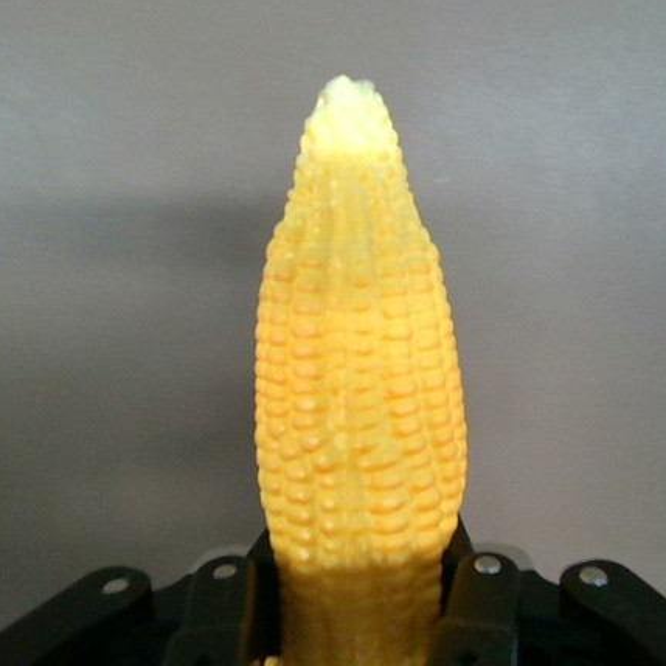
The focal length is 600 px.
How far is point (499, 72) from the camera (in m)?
0.27
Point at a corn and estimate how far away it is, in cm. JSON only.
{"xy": [362, 432], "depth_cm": 11.5}
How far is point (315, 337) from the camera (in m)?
0.12
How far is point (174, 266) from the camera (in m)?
0.29
